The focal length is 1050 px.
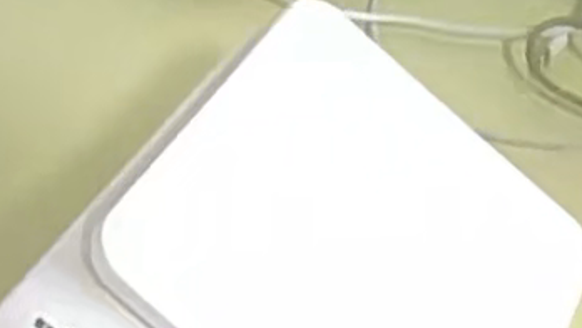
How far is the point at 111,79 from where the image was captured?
41.0 cm

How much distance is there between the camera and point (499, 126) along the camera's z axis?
43.4cm

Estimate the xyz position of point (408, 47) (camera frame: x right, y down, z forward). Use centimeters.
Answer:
(4.9, -4.9, 44.3)

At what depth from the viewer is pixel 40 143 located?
1.268 ft

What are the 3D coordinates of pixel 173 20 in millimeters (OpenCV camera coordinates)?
(-49, -59, 431)

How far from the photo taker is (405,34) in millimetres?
446

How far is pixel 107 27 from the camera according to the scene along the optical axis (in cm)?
42.7

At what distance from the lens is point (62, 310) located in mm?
254

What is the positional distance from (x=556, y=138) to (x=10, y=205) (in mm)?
216

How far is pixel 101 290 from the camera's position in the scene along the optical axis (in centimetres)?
26.2

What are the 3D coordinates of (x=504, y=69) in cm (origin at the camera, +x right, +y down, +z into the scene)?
(8.9, -4.0, 44.4)

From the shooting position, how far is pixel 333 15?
32.6cm

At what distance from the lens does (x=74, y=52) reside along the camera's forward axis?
1.367 ft
